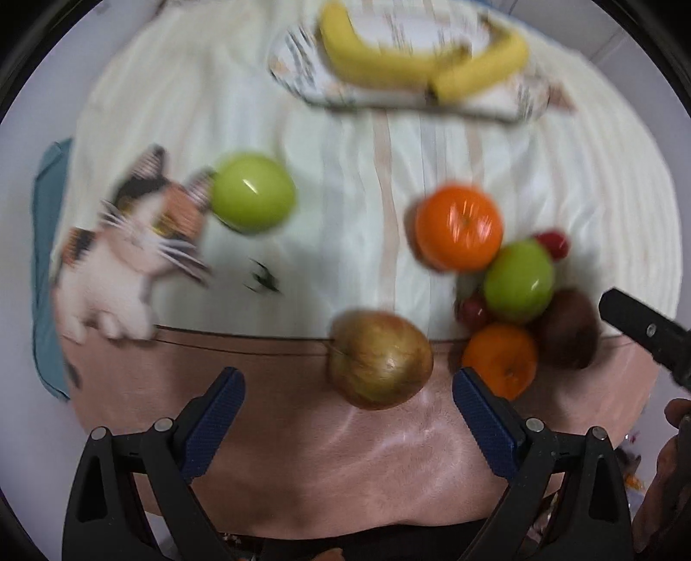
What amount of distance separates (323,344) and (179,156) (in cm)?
18.1

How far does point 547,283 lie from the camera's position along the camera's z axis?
5.75 inches

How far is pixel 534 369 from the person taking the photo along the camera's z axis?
152 mm

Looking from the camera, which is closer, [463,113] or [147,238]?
[147,238]

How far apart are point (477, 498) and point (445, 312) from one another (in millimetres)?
185

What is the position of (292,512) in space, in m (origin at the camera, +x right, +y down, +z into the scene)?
(-0.046, 0.181, 0.160)

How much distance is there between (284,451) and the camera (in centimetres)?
15.7

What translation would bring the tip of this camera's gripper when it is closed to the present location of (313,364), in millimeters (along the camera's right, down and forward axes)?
(-22, 10, 31)

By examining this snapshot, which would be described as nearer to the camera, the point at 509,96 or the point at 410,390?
the point at 410,390

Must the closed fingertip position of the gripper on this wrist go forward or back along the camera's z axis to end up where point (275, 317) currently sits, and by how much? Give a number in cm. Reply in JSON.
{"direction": "forward", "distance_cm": 2.8}

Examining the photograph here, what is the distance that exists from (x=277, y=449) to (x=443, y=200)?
0.20 meters

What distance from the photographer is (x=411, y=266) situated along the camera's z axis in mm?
178

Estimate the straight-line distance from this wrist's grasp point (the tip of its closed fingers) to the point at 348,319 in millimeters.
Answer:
39

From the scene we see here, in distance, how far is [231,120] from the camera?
6.27 inches

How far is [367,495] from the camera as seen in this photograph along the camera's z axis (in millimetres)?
167

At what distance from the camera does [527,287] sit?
0.482 ft

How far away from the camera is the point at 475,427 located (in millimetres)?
82

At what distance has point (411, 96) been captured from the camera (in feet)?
0.55

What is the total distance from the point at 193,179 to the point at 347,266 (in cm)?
13.2

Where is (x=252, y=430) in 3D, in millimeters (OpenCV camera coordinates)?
(-65, 94, 155)

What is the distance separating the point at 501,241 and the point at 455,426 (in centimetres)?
14.3

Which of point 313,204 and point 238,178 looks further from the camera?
point 313,204

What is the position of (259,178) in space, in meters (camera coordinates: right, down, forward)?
(-0.054, -0.070, 0.144)

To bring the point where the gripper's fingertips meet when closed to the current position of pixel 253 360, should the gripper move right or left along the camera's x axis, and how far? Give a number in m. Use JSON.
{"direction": "left", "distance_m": 0.060}

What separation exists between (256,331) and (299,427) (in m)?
0.07
